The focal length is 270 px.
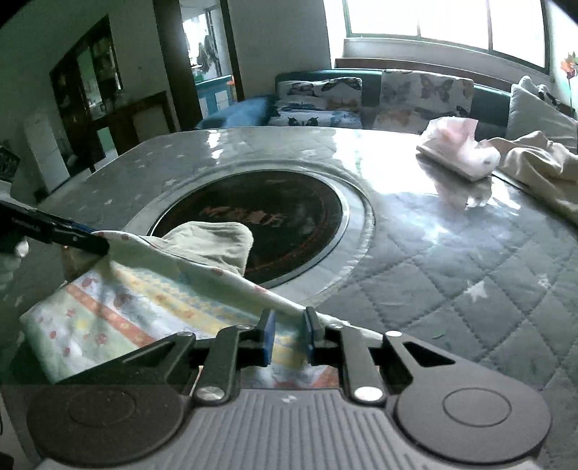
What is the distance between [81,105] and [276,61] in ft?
11.82

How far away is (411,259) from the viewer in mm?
210

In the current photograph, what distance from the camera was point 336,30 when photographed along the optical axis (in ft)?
5.24

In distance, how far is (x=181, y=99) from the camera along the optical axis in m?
2.29

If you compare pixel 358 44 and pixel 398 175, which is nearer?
pixel 398 175

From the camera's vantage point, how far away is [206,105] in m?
2.88

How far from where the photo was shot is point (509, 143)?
0.32 metres

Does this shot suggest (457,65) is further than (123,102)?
No

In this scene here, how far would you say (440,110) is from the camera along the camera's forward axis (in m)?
1.27

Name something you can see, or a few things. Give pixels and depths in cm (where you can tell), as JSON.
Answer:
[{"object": "blue sofa", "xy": [245, 110], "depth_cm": 148.3}, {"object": "wide window", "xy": [448, 26]}, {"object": "dark doorway", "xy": [208, 58], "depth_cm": 315.3}]

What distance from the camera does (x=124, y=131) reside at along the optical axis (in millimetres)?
2578

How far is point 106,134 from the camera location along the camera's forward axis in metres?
3.36

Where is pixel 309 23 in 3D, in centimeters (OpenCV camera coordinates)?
(14.6, -162.4, 141.2)

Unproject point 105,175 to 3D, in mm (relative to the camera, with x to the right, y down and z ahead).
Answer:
(-463, -189, 541)

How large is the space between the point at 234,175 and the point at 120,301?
0.857 feet

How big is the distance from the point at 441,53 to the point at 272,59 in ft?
4.75

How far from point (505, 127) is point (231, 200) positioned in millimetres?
1842

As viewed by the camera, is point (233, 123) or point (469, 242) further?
point (233, 123)
